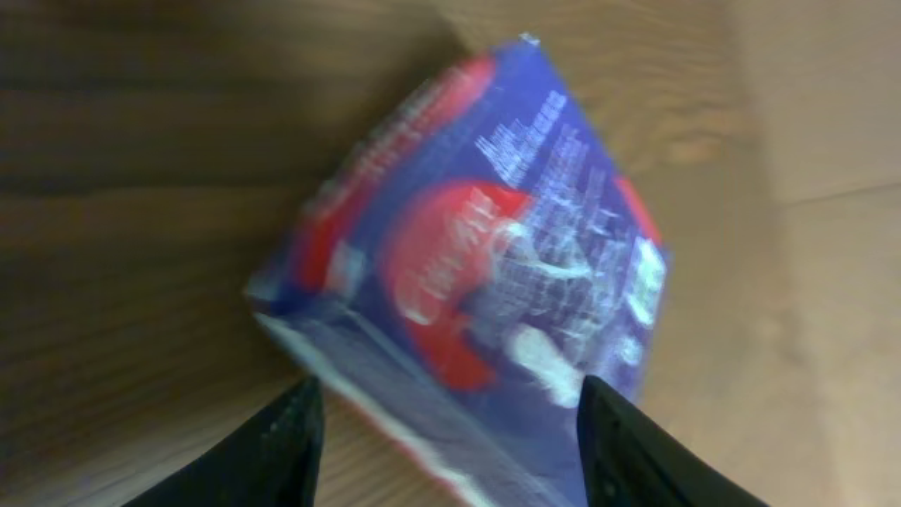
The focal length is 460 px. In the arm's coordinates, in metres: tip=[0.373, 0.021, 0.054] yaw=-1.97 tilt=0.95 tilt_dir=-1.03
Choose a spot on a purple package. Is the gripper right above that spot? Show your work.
Purple package: pixel (458, 288)
Where the gripper would land: (388, 413)
Error right in the picture ≈ 0.006 m
Error up in the picture ≈ 0.030 m
Picture right, in the arm's axes = (cos(yaw), sin(yaw)) = (cos(-1.97), sin(-1.97)) = (-0.389, -0.921)
Picture up, in the arm's axes = (-sin(yaw), cos(yaw)) = (0.921, -0.389)
Move = error right × picture right + error up × picture up = 0.006 × (-0.389, -0.921) + 0.030 × (0.921, -0.389) = (0.025, -0.017) m
New position = tip + move = (0.373, 0.021) + (0.025, -0.017) = (0.398, 0.004) m
Length of the move = √(0.025² + (-0.017)²) = 0.030 m
Lined up (within 0.02 m)? 0.030 ≥ 0.02, so no
